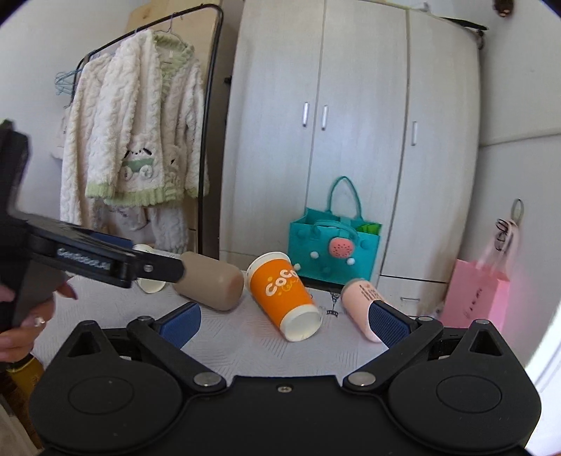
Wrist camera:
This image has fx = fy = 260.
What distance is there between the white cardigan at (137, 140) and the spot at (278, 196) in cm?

56.9 cm

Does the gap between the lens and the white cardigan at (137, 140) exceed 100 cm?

no

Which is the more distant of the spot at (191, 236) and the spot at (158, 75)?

the spot at (191, 236)

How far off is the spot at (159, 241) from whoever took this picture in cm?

110.8 cm

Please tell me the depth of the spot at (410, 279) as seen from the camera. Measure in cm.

103.6 cm

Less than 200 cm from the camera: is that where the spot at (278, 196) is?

yes

